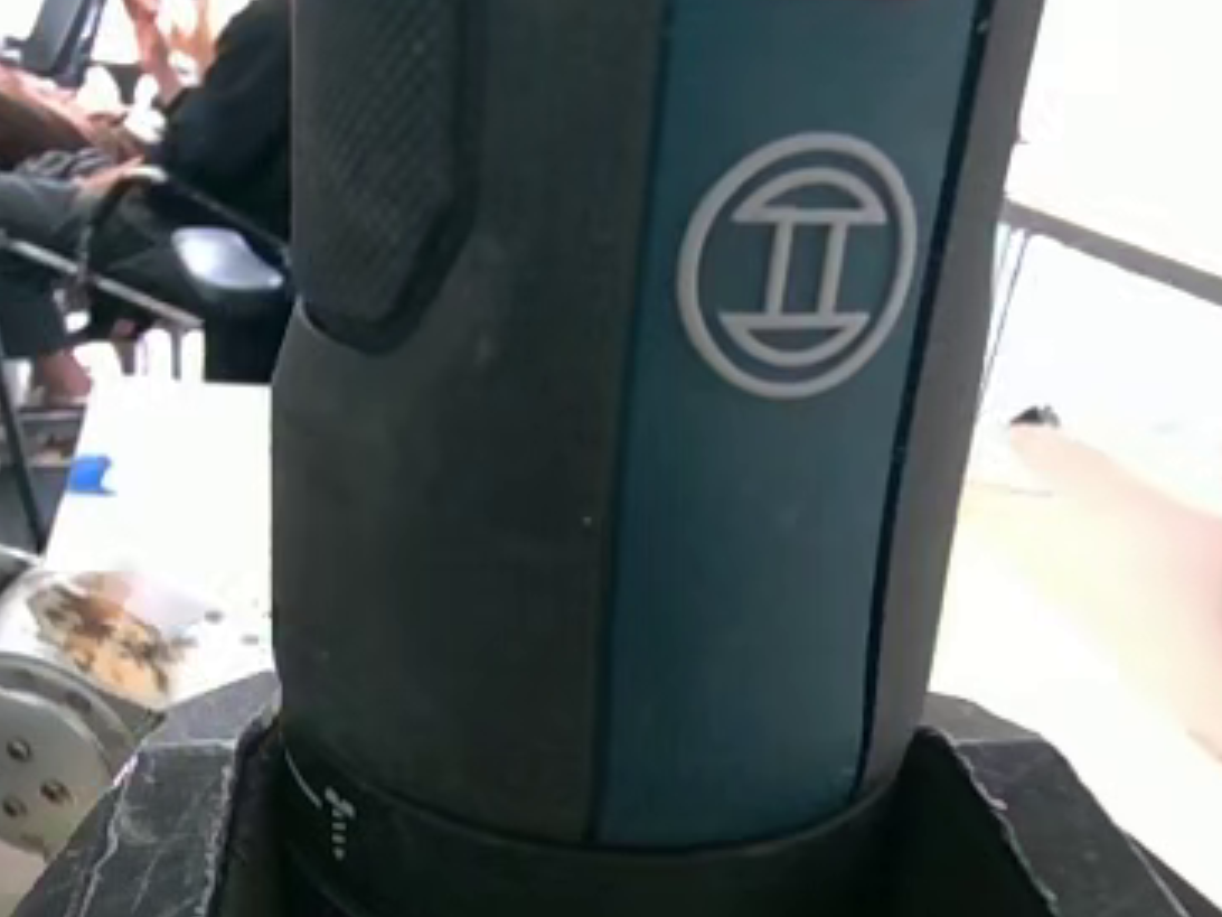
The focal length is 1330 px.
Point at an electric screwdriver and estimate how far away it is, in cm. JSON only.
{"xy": [663, 48], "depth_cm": 5.7}
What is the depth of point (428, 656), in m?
0.068
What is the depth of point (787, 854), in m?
0.073
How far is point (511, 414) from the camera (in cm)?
6.2
